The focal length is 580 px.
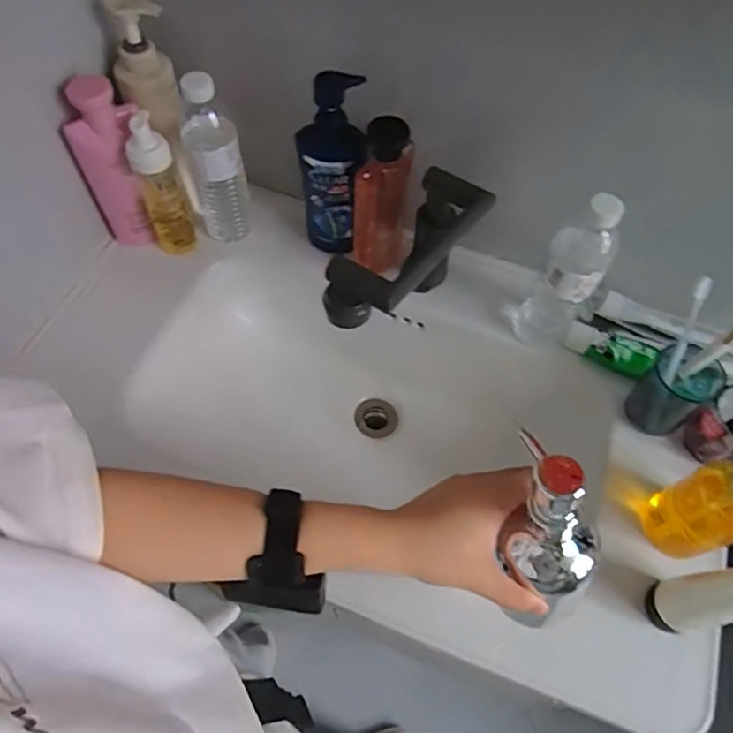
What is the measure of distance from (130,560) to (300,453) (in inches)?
18.33

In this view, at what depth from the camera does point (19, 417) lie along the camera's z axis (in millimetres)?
331

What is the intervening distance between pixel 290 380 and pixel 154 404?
6.97 inches

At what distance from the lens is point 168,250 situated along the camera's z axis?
0.780 m

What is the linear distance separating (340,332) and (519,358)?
235 mm

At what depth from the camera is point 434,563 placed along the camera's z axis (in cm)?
38.6

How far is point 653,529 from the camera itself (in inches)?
24.14

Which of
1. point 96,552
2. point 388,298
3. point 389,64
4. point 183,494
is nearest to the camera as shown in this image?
point 96,552

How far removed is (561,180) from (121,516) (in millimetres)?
579

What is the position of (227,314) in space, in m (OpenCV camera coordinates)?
(-0.183, -0.068, 0.765)

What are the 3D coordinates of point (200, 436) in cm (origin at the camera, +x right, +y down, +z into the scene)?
(-22.2, 9.3, 77.6)

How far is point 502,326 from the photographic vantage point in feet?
2.403

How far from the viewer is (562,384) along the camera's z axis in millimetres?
718

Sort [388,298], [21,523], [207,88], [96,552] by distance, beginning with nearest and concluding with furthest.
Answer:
[21,523]
[96,552]
[388,298]
[207,88]

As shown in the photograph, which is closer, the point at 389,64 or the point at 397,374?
the point at 389,64

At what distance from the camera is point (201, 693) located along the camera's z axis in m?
0.349

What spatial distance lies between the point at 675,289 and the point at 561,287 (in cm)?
18.8

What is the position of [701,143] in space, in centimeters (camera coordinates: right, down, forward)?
(34.0, -22.7, 59.1)

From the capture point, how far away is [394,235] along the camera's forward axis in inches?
27.71

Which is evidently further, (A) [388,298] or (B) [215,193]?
(B) [215,193]

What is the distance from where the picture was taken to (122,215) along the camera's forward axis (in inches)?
28.59

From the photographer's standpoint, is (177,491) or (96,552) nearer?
(96,552)

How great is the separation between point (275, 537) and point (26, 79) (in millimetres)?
612
